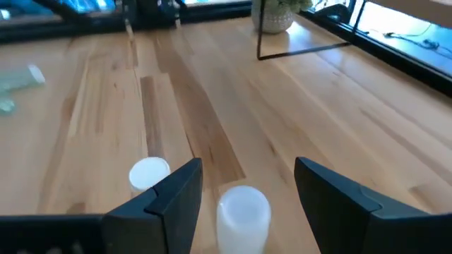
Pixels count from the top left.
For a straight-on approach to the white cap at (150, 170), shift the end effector 0.064 m to the left and 0.025 m down.
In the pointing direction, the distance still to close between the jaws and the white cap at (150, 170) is 0.037 m.
